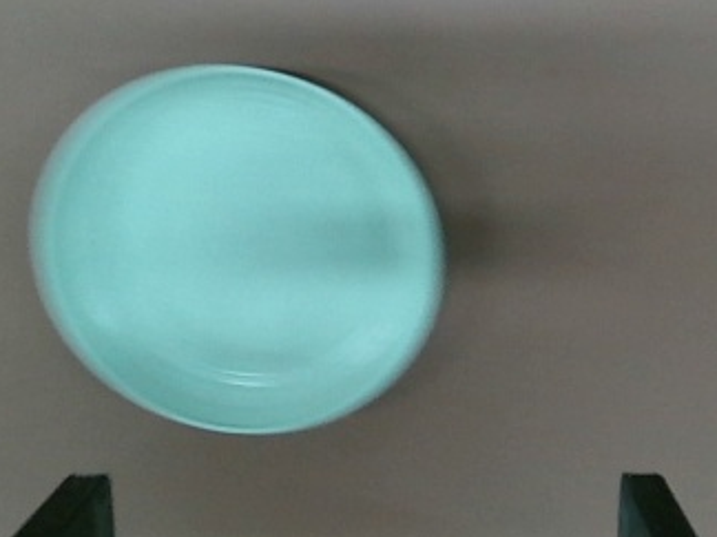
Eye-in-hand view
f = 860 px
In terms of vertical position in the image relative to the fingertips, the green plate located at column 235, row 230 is further up.
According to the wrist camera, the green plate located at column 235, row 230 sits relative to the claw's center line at 6 millimeters up.
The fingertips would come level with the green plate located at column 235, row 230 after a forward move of 280 millimeters.
